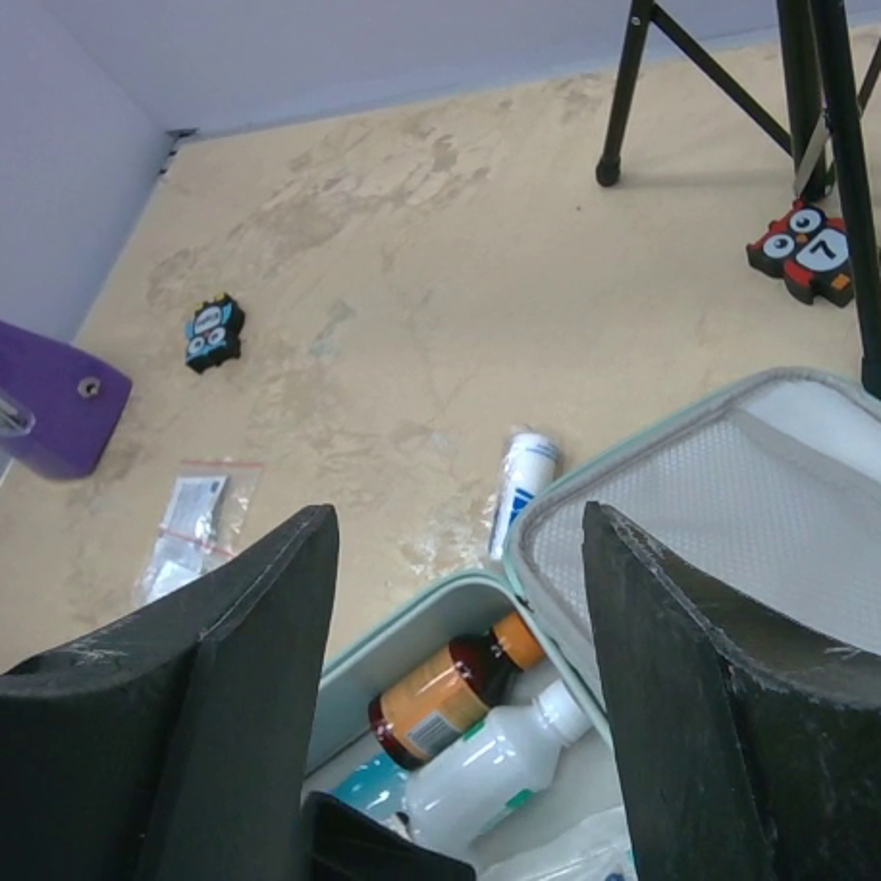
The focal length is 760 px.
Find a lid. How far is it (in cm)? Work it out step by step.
Position in the image: (569, 721)
Opposite edges: (546, 689), (579, 737)
Apparent span = sqrt((579 - 546)^2 + (737 - 689)^2) = 58 px
Physical span ≈ 2.7 cm
Depth = focal length * physical span / apparent span = 760 * 2.7 / 58 = 35.4 cm
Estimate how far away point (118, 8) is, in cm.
79.0
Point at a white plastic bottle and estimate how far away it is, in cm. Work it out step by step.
Position in the image: (506, 760)
Opposite edges: (466, 732), (520, 804)
Apparent span = sqrt((520 - 466)^2 + (804 - 732)^2) = 90 px
Physical span ≈ 4.3 cm
Depth = focal length * physical span / apparent span = 760 * 4.3 / 90 = 36.3 cm
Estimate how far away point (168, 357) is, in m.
0.719
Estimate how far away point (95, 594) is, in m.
0.616
